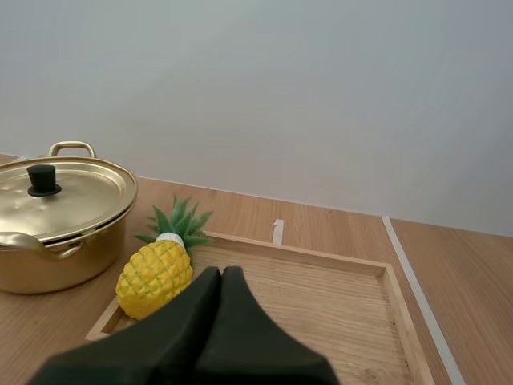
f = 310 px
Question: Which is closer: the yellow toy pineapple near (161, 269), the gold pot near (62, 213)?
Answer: That's the yellow toy pineapple.

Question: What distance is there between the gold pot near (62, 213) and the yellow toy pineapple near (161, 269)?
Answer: Just about 11.6 cm.

